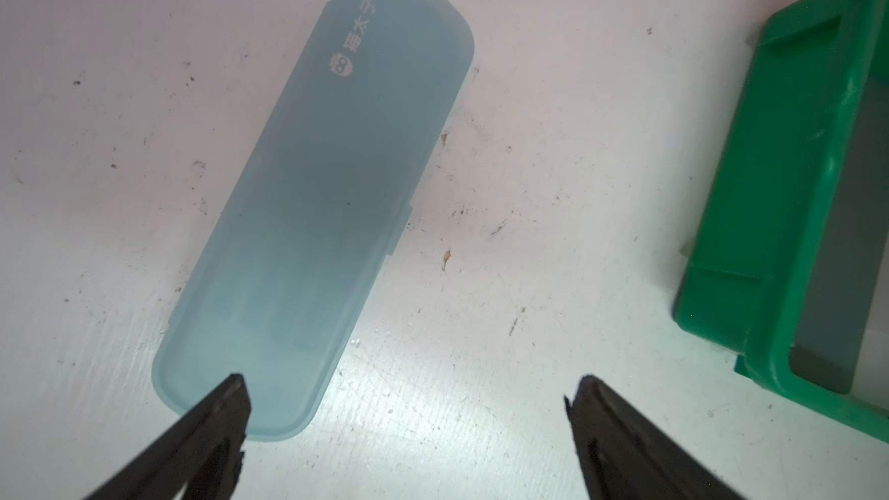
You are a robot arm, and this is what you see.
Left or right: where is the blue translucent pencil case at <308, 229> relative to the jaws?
Left.
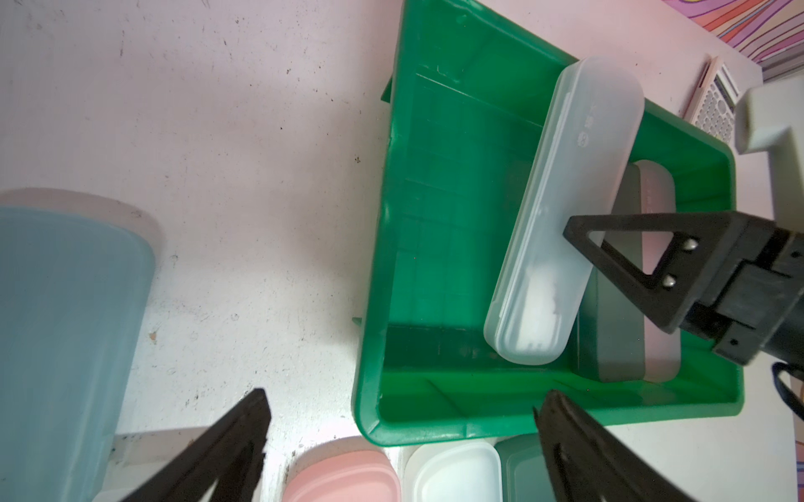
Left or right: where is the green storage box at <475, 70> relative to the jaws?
Right.
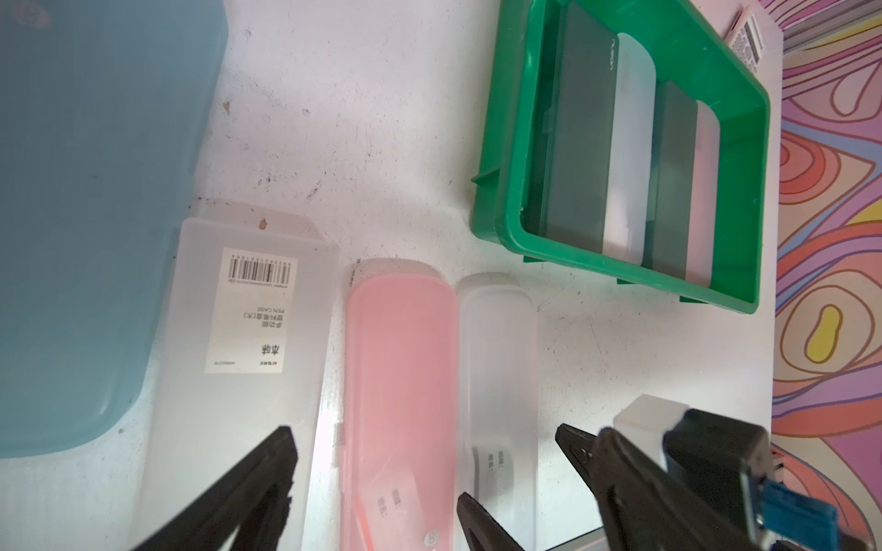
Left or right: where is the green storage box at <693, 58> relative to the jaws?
Right.
